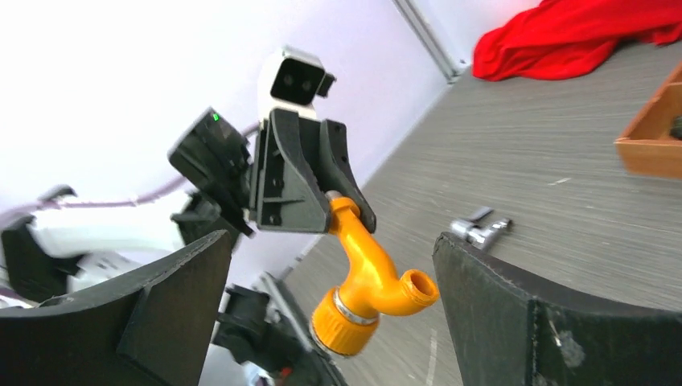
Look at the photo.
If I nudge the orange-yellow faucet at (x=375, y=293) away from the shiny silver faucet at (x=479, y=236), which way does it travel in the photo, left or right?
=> Left
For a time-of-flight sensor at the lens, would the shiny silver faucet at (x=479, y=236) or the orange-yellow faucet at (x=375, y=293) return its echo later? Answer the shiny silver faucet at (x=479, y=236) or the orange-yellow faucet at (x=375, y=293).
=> The shiny silver faucet
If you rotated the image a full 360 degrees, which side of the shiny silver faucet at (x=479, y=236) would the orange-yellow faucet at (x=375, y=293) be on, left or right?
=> Left
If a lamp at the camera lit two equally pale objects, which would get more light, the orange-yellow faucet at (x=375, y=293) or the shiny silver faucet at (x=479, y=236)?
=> The orange-yellow faucet
